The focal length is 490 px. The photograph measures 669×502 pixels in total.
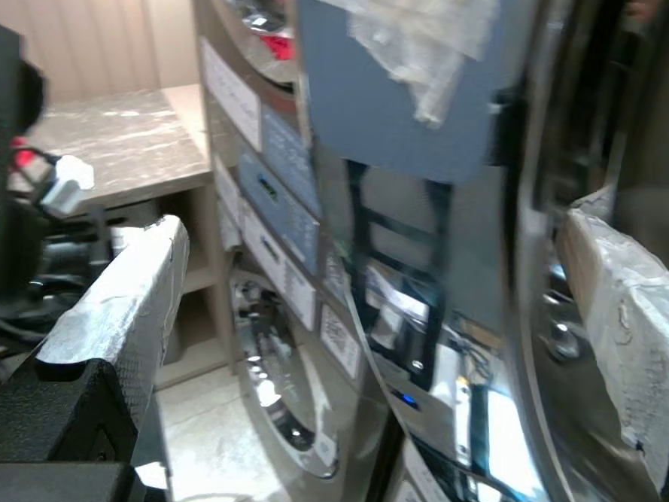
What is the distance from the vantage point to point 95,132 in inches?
50.74

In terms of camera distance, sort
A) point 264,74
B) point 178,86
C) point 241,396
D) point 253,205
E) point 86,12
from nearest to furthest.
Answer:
1. point 264,74
2. point 253,205
3. point 86,12
4. point 178,86
5. point 241,396

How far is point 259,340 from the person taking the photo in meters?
1.252

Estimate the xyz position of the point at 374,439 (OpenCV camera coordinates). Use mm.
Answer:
(65, 315, 827)

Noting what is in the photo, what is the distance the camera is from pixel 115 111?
53.48 inches

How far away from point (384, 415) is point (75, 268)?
0.491 meters

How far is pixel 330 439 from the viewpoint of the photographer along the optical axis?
0.971m

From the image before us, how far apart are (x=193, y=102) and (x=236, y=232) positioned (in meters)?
0.510

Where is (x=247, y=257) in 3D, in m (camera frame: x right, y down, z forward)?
(-0.191, 0.012, 1.075)

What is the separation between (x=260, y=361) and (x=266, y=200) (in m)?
0.607

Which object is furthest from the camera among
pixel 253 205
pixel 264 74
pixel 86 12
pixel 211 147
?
pixel 86 12

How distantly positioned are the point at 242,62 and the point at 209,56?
162 mm

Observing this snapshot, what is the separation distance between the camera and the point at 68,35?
1.303m

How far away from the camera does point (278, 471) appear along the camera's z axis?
58.78 inches

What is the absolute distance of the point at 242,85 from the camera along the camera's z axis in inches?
29.05

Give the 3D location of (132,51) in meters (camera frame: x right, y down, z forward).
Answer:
(-0.577, -0.569, 1.388)

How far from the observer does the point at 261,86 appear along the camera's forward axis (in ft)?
2.211

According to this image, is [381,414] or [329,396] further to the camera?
[329,396]

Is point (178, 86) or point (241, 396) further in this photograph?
point (241, 396)

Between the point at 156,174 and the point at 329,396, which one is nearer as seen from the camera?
the point at 329,396

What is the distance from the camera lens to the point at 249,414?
65.54 inches

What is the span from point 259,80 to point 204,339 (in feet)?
4.525

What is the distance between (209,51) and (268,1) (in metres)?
0.262
